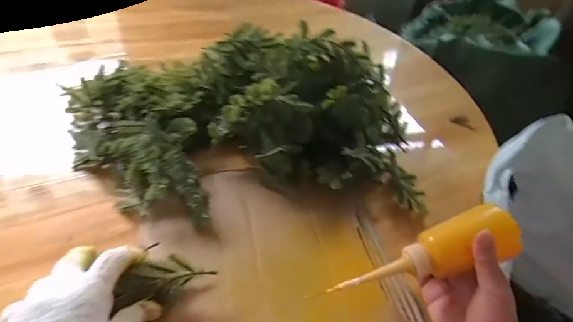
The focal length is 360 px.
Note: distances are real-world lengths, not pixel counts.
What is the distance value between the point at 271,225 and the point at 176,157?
5.78 inches

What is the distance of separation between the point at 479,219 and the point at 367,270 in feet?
0.43

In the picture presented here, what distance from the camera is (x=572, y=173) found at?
22.40 inches

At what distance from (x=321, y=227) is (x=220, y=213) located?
122 mm

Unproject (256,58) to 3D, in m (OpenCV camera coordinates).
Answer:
(-0.043, -0.145, 0.506)

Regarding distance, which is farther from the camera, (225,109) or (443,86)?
(443,86)

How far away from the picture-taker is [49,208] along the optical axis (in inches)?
16.56

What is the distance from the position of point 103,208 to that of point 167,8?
0.67m

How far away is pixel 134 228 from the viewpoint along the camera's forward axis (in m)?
0.41

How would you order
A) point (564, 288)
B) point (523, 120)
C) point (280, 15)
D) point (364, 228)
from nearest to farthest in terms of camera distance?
point (364, 228) → point (564, 288) → point (523, 120) → point (280, 15)

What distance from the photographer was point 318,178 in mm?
440

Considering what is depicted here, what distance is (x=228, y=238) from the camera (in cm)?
40.8

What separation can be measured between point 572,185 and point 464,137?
0.606 feet

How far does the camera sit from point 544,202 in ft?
2.04

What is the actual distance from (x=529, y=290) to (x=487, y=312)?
23.92 inches

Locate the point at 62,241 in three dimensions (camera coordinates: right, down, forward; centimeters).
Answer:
(-24.6, 8.8, 39.3)

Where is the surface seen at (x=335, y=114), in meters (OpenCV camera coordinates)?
(0.064, -0.060, 0.469)

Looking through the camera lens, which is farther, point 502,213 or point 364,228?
point 364,228

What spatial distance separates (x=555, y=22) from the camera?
1.04m

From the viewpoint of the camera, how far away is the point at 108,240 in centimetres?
39.8

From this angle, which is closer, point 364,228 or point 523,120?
point 364,228

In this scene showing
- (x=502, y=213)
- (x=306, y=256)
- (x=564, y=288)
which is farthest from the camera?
(x=564, y=288)

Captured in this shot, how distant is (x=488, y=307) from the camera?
0.31 m
